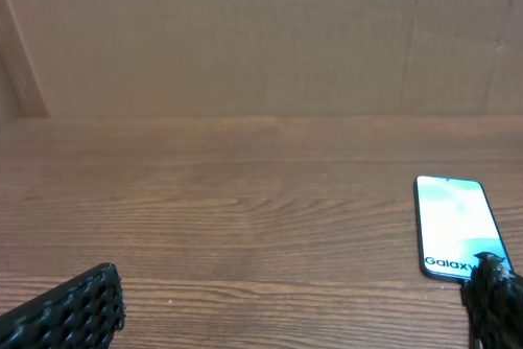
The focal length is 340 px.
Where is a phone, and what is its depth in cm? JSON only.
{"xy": [457, 229], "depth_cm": 33.7}
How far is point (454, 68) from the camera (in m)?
0.571
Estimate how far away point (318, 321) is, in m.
0.267
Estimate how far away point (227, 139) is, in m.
0.550
